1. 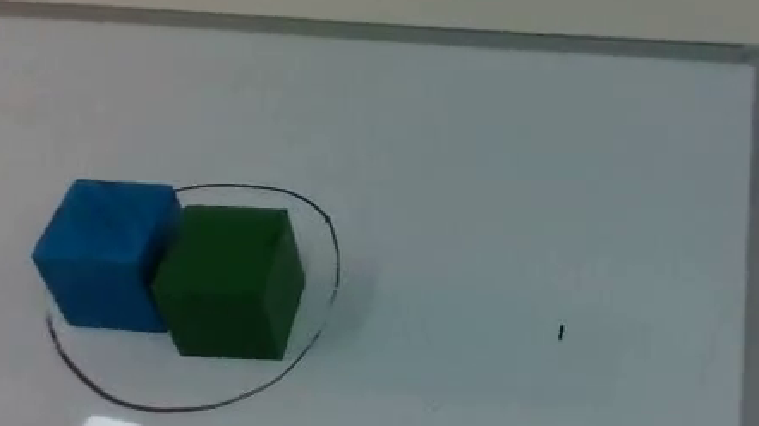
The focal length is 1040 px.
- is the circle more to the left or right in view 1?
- Left
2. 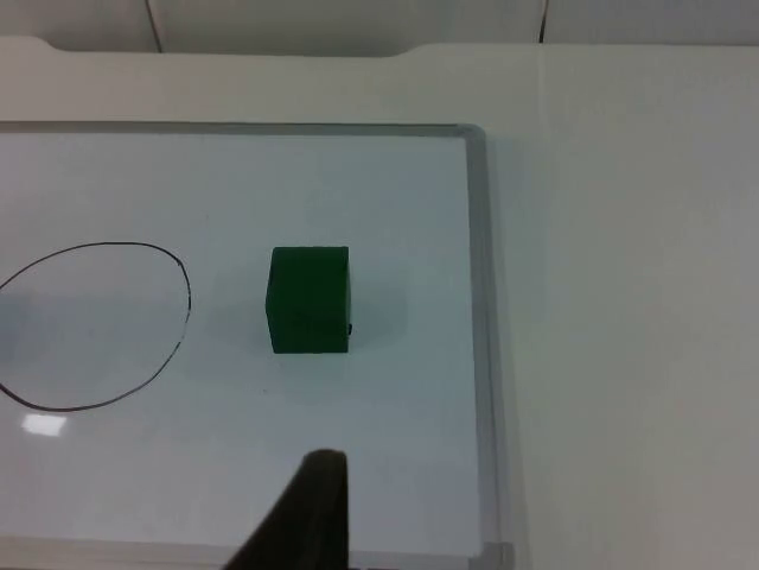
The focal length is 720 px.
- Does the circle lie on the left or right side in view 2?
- Left
